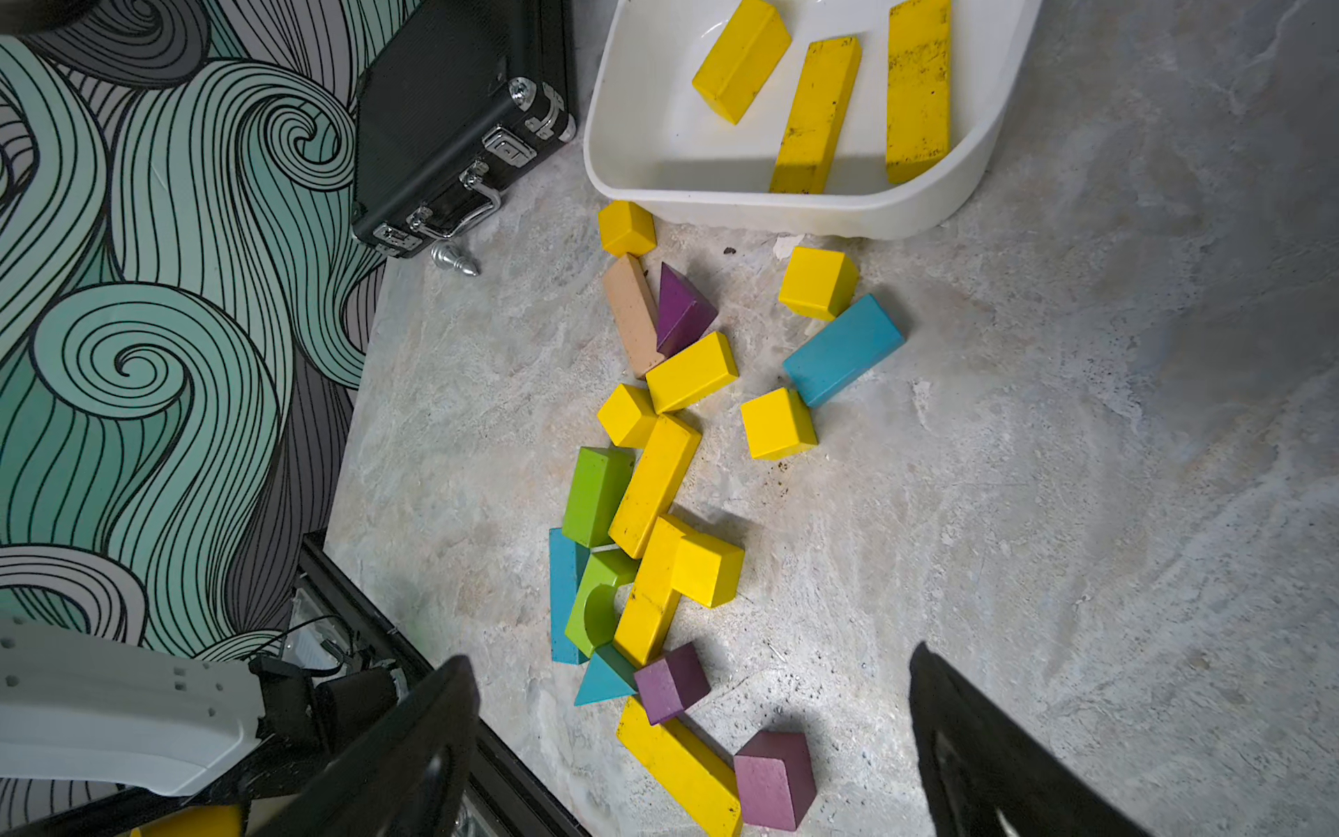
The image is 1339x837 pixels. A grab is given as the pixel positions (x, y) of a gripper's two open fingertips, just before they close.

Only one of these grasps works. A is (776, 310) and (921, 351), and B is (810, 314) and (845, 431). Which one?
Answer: A

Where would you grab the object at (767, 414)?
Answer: [[774, 355], [888, 388]]

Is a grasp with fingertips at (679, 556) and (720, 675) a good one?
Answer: No

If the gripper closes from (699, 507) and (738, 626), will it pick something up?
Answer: Yes

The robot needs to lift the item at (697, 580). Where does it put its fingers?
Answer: [[694, 622], [733, 509]]

